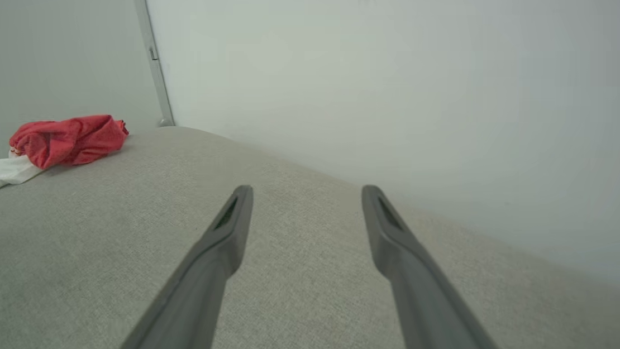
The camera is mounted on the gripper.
What is the distance between the camera and point (492, 178)?
a) 18.2 inches
b) 10.6 inches
Answer: a) 18.2 inches
What is the distance between the camera and point (7, 261)?
a) 2.4 inches
b) 9.9 inches
c) 4.8 inches
Answer: b) 9.9 inches
What is the distance between the camera and point (303, 293)?
a) 16.9 inches
b) 5.4 inches
c) 9.5 inches
Answer: c) 9.5 inches
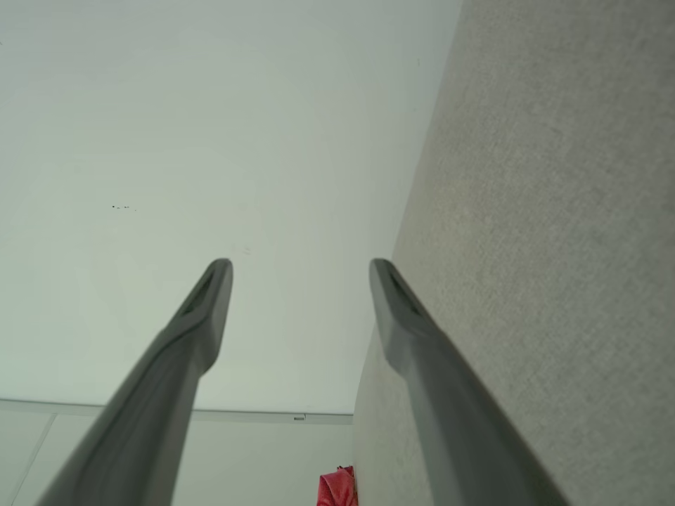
What is the distance between the camera and point (241, 371)?
a) 38.8 inches
b) 22.2 inches
Answer: a) 38.8 inches
What is the distance between the camera and point (91, 249)?
a) 57.2 inches
b) 27.6 inches
Answer: b) 27.6 inches
What is the distance between the camera and point (344, 176)?
a) 25.2 inches
b) 253.8 inches
c) 117.6 inches
d) 54.5 inches
Answer: a) 25.2 inches
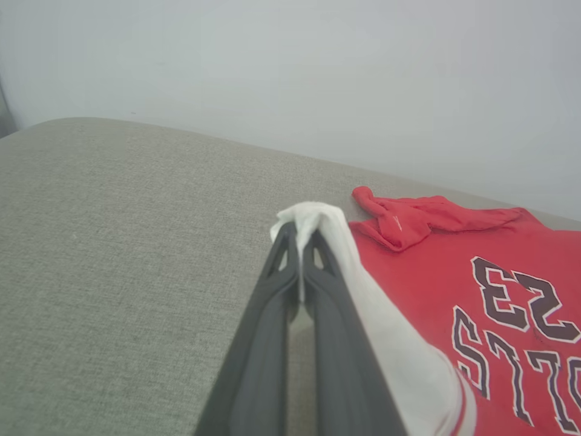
What is the distance between the camera and point (400, 48)?
a) 6.9 inches
b) 20.0 inches
c) 11.8 inches
Answer: b) 20.0 inches
What is the distance between the camera and point (437, 216)?
a) 12.9 inches
b) 7.3 inches
Answer: a) 12.9 inches
What is the distance between the camera and point (104, 33)?
a) 30.7 inches
b) 21.3 inches
Answer: b) 21.3 inches
